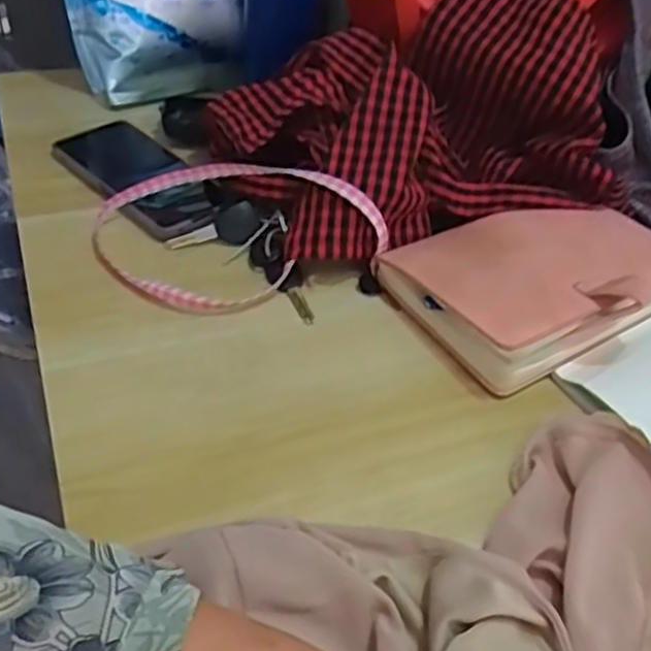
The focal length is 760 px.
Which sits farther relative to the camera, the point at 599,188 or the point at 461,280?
the point at 599,188

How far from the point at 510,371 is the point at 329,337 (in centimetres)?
13.1

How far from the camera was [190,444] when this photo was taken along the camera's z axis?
469 mm

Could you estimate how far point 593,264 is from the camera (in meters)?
0.548

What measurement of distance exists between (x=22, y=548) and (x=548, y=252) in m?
0.416

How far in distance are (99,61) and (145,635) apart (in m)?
0.604

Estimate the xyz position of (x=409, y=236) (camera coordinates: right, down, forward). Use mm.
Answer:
(67, -71, 610)

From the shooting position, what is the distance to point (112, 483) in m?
0.444

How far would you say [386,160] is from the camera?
0.570m

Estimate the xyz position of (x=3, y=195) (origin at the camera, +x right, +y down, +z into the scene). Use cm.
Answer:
(-51.3, -20.7, 121.8)

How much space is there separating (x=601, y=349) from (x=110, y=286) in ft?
1.191

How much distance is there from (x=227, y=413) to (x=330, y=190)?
0.188 m

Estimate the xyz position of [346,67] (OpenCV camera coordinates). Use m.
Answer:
(0.017, -0.213, 0.631)

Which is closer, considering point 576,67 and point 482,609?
point 482,609

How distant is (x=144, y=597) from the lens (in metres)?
0.277

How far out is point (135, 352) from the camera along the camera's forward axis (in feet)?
1.700

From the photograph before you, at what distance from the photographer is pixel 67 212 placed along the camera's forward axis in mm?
621

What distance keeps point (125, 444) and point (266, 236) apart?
0.209m

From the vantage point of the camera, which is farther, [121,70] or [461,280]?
[121,70]

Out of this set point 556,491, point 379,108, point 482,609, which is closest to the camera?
point 482,609

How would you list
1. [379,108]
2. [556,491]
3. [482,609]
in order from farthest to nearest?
[379,108], [556,491], [482,609]

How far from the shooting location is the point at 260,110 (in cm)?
63.1

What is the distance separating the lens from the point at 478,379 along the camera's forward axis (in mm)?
519
